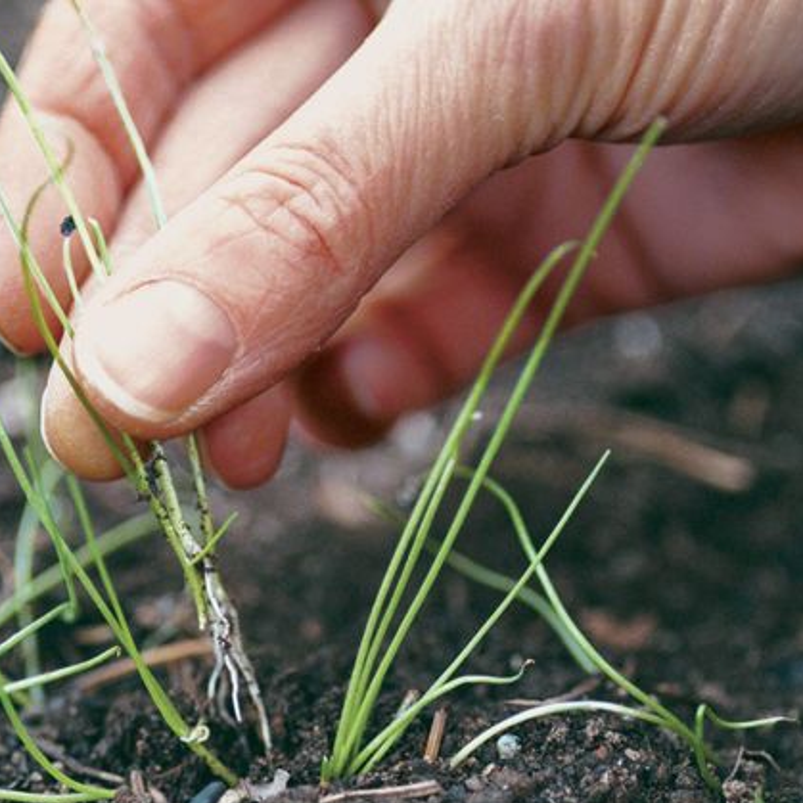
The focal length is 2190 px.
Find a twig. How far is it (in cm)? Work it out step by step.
Location: (650, 443)
Endpoints: (527, 409), (757, 476)
Span in the image = sqrt((757 - 527)^2 + (476 - 409)^2) = 240 px
Physical span: about 2.9 cm
Depth = focal length * physical span / span in the image = 2190 * 2.9 / 240 = 26.5 cm
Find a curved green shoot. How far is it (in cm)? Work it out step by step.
Location: (545, 713)
Endpoints: (451, 757), (646, 710)
Span in the image = sqrt((646 - 451)^2 + (757 - 710)^2) = 201 px
Physical span: about 1.7 cm
Depth = focal length * physical span / span in the image = 2190 * 1.7 / 201 = 18.5 cm
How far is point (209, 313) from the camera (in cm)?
18.1
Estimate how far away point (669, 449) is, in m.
0.265
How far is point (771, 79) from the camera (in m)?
0.200
